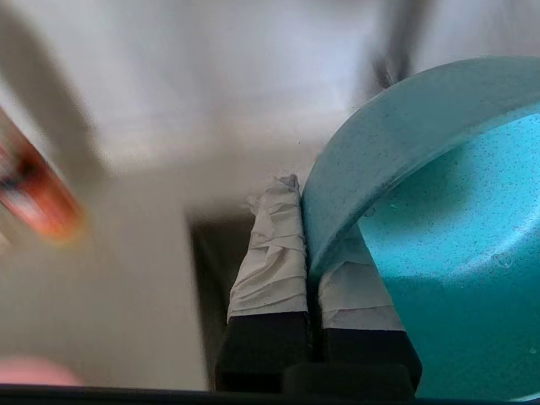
Find the real distance, not the image one, between the surface at <241, 196> and the surface at <195, 66>. In millimeters, please. Return JSON. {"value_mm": 160}
Checking: how far is the surface at <28, 187> from my camera right now? In millimeters, please. Return JSON. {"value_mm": 354}
If I'm looking through this camera, how far away is the surface at <195, 66>? In millimeters, please. Return JSON. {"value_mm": 422}
How far apart are the surface at <251, 93> and the surface at <232, 86> in real space, point to point? In millimeters, please. Return JSON. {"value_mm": 27}
